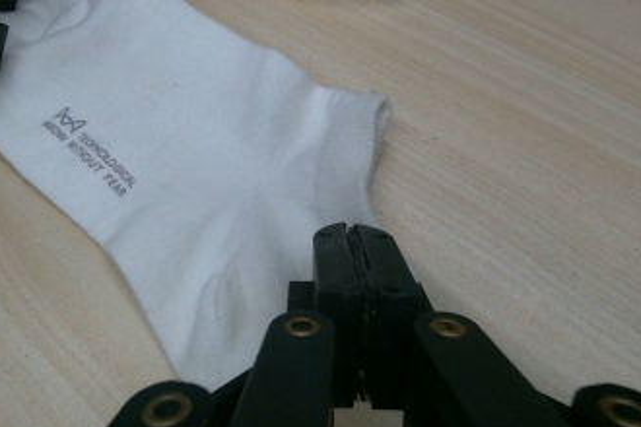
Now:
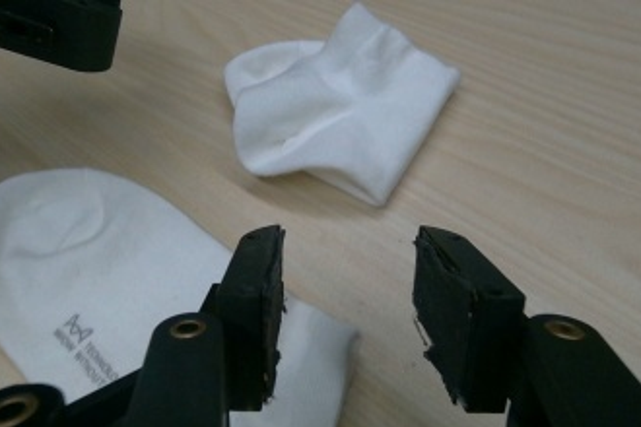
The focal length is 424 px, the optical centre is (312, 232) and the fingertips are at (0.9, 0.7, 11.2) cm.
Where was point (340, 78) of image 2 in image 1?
out of view
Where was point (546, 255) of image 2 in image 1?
[580, 36]
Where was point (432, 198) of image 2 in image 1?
out of view
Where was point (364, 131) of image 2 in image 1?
out of view
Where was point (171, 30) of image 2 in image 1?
out of view
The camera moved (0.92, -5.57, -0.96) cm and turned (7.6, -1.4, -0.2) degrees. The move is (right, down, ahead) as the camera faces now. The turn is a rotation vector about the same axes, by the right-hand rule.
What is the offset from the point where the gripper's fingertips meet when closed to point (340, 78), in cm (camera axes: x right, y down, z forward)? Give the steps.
In image 1: out of view, so can't triangulate
Depth by eye ~ 18.6 cm
Right of the camera = (x - centre x) * depth / focal length = (340 - 312) * 18.6 / 424 = 1.2 cm
Down from the camera = (y - centre y) * depth / focal length = (78 - 232) * 18.6 / 424 = -6.8 cm
Offset = (right, down, depth) - fingertips = (1.2, -6.8, 18.6) - (0.9, 0.7, 11.2) = (0.3, -7.5, 7.4) cm
If I closed now, would that point be between the fingertips? no
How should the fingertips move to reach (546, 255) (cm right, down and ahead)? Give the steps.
In image 1: (580, 36)
Lens distortion: small
Corrected for the turn = (580, 36) rotated by (-7.6, 1.4, 0.2) degrees = (581, 99)
Shift in y = 99 - 255 = -156 px
Pixels from centre = 99 - 232 = -133 px
Depth = (focal length * move down - pixels from centre * move ahead) / shift = (424 * (-5.57) - (-133) * (-0.96)) / (-156) = (-2361.68 - 127.68) / (-156) = -2489.36 / (-156) = 16.0 cm
Right of the camera = (x - centre x) * depth / focal length = (546 - 312) * 16.0 / 424 = 8.8 cm
Down from the camera = (y - centre y) * depth / focal length = (255 - 232) * 16.0 / 424 = 0.9 cm
Offset = (right, down, depth) - fingertips = (8.8, 0.9, 16.0) - (0.9, 0.7, 11.2) = (7.9, 0.2, 4.8) cm
If I closed now, would that point be between the fingertips? no
